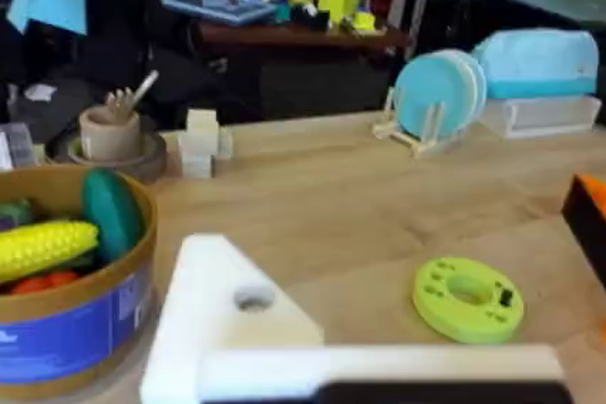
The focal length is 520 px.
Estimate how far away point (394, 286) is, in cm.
44.8
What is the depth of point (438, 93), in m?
0.688
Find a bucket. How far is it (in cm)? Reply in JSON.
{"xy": [34, 343], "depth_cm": 27.8}
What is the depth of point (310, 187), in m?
0.581
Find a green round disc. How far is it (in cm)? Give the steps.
Position in the image: (467, 298)
Endpoints: (415, 284), (521, 319)
Apparent span = √((521 − 415)² + (319 − 284)²) = 112 px
Physical span ≈ 8.6 cm
Distance from the camera = focal length × physical span / apparent span = 520 × 8.6 / 112 = 39.9 cm
